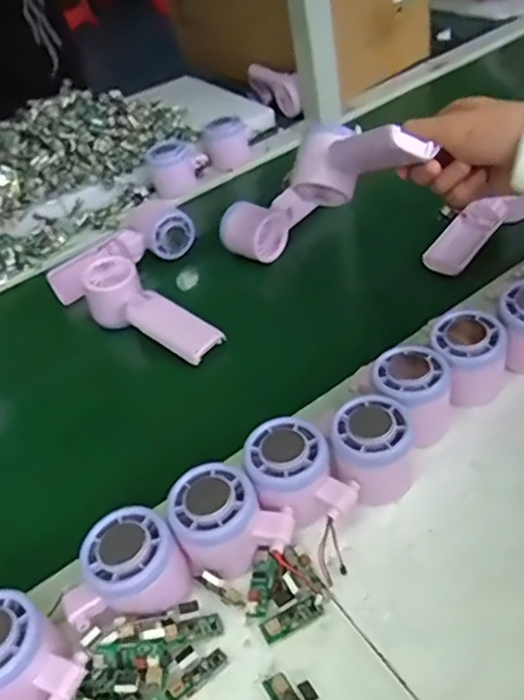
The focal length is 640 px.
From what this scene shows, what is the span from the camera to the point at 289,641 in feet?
1.257

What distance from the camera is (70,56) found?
98.1 centimetres

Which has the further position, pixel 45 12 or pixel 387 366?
pixel 45 12

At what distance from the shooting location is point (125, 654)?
0.378 meters

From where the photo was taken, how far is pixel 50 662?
14.35 inches

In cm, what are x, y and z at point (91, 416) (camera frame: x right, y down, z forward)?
(-16.8, 6.6, 64.0)

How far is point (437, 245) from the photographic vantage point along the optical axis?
61.2cm

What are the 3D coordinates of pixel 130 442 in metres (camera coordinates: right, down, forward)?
(-0.129, 0.091, 0.635)

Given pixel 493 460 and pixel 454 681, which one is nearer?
pixel 454 681

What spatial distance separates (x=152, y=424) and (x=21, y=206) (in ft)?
1.118

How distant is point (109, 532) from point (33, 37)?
0.819 meters

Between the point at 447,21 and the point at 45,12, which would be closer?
the point at 45,12

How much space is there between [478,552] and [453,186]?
257 millimetres

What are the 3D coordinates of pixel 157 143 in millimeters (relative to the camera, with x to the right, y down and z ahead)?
(-136, -269, 839)

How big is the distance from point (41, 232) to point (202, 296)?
0.717ft

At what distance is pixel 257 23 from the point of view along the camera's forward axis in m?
0.948

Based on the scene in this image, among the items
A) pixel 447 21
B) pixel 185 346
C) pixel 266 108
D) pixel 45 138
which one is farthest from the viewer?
pixel 447 21

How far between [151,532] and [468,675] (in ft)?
0.661

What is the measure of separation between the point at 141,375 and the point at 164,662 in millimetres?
331

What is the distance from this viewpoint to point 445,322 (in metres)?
0.488

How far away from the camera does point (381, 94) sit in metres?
0.932

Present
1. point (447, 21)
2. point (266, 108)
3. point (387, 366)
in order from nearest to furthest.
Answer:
point (387, 366), point (266, 108), point (447, 21)

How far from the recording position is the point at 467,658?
36.8cm
